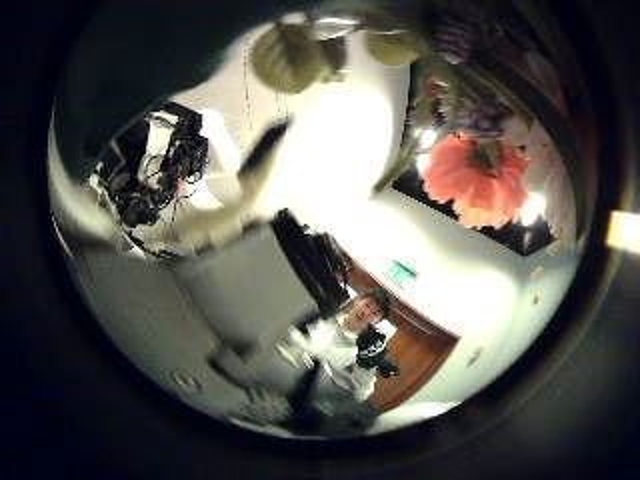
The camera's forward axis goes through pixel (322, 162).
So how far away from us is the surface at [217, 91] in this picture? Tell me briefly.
80.1 cm from the camera.

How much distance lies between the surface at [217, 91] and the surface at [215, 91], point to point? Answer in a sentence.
They're about 1.4 cm apart.

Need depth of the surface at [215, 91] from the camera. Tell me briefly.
Maybe 79.2 cm.

